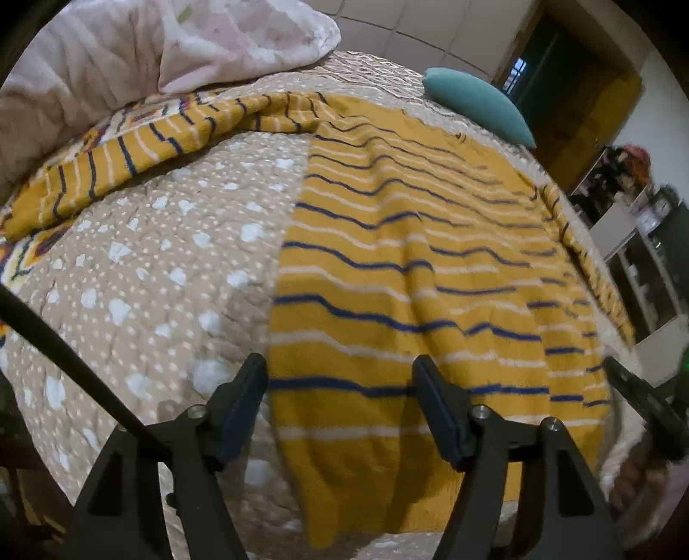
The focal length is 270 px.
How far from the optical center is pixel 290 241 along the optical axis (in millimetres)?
154

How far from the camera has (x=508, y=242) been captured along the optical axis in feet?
0.722

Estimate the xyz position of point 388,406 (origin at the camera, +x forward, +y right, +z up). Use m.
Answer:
(0.112, 0.022, -0.054)

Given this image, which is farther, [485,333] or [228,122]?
[228,122]

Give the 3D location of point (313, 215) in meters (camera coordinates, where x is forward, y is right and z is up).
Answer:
(0.172, -0.019, 0.049)

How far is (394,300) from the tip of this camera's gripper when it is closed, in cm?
4.3

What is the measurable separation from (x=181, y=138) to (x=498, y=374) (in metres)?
0.285

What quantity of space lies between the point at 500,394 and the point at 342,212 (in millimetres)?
155

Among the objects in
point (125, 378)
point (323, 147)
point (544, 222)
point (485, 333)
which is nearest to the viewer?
point (125, 378)

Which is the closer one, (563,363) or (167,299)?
(167,299)

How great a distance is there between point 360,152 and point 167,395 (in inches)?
9.72

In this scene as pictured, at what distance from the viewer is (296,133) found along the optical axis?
248 mm

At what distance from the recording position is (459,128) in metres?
0.477

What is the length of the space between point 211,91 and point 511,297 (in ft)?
1.611

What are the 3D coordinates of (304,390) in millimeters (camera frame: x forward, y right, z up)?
(106, -16, -43)

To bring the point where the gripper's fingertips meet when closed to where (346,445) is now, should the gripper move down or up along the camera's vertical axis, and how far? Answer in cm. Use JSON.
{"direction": "down", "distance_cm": 3.1}

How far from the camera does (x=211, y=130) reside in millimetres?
183

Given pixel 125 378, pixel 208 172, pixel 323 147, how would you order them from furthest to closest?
pixel 323 147 > pixel 208 172 > pixel 125 378

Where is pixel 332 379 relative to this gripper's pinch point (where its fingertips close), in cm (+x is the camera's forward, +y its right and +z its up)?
(-2.0, -0.3, -0.5)

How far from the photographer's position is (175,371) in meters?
0.097

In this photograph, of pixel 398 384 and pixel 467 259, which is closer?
pixel 398 384

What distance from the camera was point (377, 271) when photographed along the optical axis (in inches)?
6.06

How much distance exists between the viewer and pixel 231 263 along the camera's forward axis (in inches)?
5.60

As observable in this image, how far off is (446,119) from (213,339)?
64.0 cm

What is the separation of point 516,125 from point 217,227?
2.885ft

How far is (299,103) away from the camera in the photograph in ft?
0.872

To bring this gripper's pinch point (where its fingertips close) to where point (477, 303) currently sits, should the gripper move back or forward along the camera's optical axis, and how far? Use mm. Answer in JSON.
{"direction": "forward", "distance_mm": 27}
